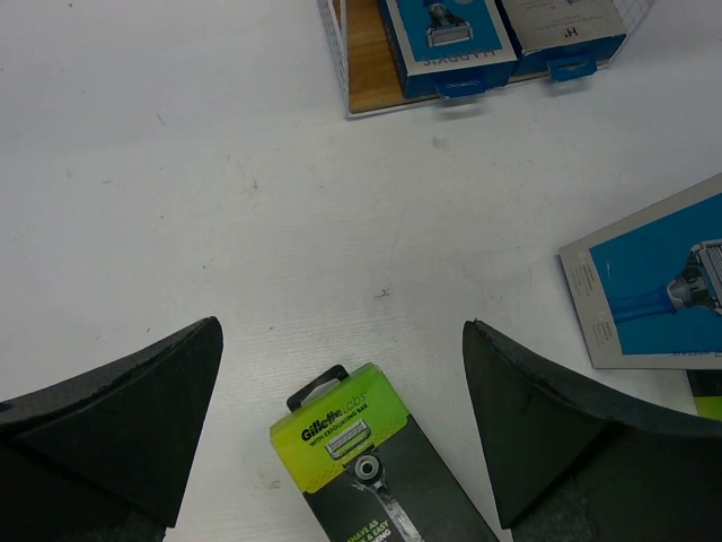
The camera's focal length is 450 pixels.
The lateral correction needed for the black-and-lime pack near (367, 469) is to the right.
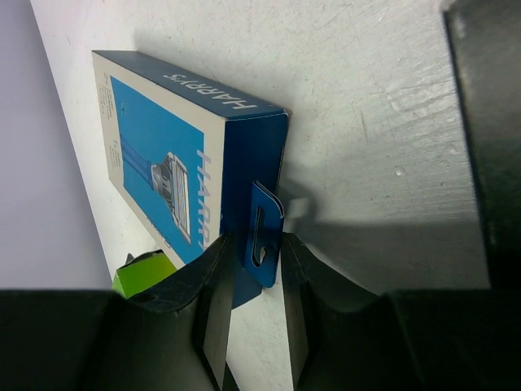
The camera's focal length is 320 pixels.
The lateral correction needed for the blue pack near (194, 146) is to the left.
